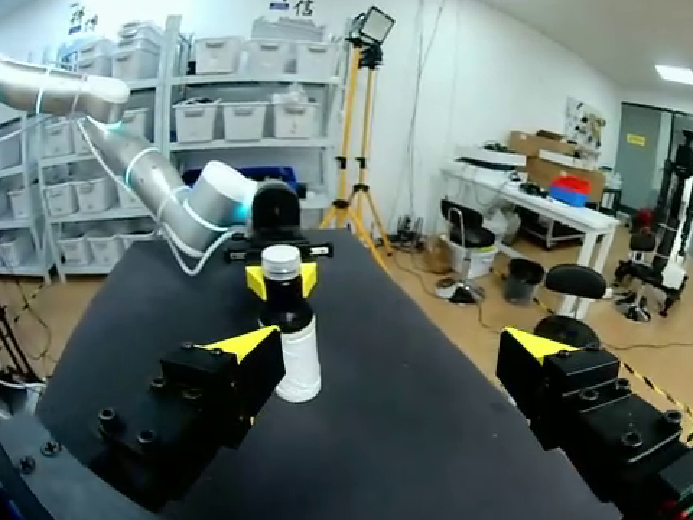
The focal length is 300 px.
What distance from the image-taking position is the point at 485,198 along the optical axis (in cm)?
248.1

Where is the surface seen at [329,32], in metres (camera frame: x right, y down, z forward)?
(-0.198, -1.708, 1.850)

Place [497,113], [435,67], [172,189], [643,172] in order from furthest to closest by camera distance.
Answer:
[643,172], [497,113], [435,67], [172,189]

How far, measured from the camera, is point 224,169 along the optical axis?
0.47 m

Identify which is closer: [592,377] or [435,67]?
[592,377]

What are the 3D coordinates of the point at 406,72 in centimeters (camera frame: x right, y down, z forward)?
(44.5, -152.1, 211.3)

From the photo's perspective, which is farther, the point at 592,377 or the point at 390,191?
the point at 390,191

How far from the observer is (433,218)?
111.02 inches

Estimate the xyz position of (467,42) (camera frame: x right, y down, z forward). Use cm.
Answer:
(102.2, -195.7, 207.1)

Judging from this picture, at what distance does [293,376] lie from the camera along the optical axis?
33.4 cm

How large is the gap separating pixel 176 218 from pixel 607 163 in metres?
5.28

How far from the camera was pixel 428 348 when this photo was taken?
1.504 feet

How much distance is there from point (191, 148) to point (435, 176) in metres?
2.04

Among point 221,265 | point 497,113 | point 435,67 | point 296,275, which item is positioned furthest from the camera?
point 497,113

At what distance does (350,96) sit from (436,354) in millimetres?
1668

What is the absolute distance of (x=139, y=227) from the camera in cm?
172.3

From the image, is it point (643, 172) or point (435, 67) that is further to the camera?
point (643, 172)

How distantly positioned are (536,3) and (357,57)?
192.4 cm

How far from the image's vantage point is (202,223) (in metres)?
0.47

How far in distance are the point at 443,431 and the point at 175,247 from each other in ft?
1.76

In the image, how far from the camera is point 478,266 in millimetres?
2093

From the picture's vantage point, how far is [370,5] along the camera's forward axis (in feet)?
5.86

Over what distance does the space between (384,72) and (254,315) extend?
2.25 meters
